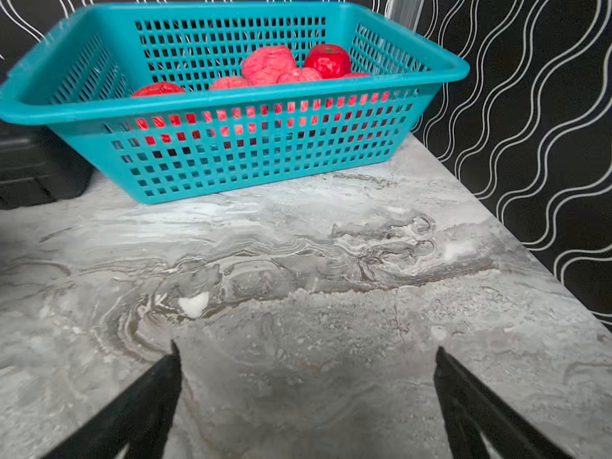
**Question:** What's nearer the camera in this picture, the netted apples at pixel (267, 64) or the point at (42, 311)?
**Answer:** The point at (42, 311) is closest.

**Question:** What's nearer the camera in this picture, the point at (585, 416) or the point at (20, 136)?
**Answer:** The point at (585, 416) is closest.

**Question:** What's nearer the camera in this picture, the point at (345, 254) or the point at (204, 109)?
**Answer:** The point at (204, 109) is closest.

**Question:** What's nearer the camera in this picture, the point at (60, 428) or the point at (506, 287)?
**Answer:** The point at (60, 428) is closest.

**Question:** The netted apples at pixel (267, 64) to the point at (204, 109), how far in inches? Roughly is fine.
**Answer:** They're about 7 inches apart.

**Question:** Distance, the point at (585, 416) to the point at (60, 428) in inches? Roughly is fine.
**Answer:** It comes to 12 inches.

